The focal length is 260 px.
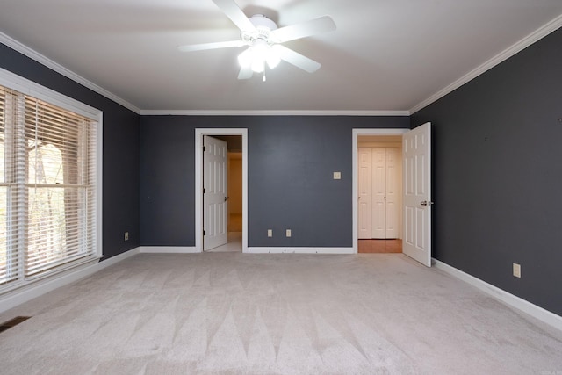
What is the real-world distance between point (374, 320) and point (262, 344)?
0.98 m

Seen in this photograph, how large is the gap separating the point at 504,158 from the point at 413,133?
1.48 meters

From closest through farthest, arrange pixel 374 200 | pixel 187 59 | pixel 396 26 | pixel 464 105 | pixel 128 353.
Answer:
1. pixel 128 353
2. pixel 396 26
3. pixel 187 59
4. pixel 464 105
5. pixel 374 200

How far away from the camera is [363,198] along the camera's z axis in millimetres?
5605

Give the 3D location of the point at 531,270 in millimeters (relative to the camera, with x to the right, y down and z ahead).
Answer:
(2220, 739, 2279)

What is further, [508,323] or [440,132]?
[440,132]

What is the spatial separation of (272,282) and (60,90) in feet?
10.6

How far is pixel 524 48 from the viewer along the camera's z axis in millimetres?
2336

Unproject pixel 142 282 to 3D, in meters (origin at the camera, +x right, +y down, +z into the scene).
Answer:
(-1.62, 1.11, 3.02)

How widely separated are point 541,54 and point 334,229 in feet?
10.4

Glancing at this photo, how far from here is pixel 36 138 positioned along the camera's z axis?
258 centimetres

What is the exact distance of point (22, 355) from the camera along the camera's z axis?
5.58 feet

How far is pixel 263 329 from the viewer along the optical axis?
2023 millimetres

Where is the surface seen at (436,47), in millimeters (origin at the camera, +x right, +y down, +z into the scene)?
(1469, -1316, 2426)

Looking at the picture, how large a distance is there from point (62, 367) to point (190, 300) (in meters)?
1.05

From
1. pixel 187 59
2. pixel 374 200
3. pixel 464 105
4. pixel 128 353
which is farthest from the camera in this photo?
pixel 374 200

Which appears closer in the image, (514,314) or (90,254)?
(514,314)

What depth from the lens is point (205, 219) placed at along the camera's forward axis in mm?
4527

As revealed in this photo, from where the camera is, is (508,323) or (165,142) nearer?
(508,323)

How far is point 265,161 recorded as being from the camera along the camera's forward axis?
14.7ft

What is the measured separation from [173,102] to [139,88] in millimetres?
602

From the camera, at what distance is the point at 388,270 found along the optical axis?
3461 millimetres

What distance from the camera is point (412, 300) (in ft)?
8.33
